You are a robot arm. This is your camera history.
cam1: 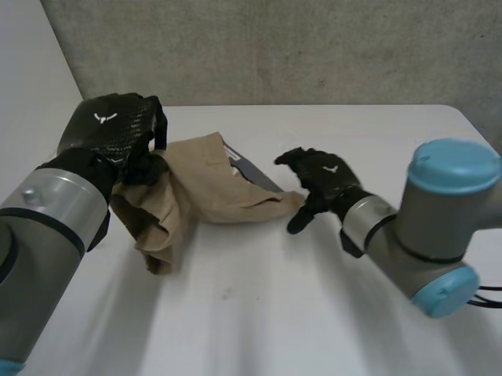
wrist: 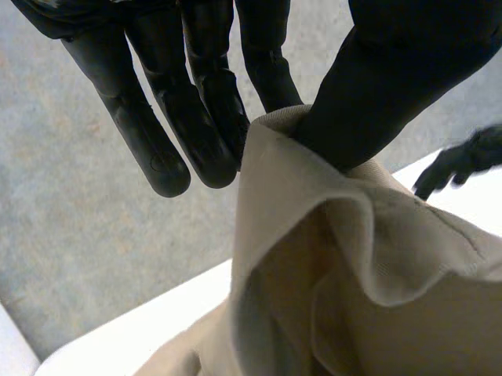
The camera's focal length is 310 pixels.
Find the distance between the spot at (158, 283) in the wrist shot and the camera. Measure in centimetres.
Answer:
72.3 cm
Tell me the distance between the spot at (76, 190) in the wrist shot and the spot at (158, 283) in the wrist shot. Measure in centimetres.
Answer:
27.7 cm
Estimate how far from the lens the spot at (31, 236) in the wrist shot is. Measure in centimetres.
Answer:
63.5 cm
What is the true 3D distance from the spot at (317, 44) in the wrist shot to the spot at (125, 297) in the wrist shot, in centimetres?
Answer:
77.3 cm
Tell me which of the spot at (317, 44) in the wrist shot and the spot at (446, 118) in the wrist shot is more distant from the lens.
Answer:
the spot at (446, 118) in the wrist shot
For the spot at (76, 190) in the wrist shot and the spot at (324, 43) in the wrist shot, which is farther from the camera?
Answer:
the spot at (324, 43) in the wrist shot
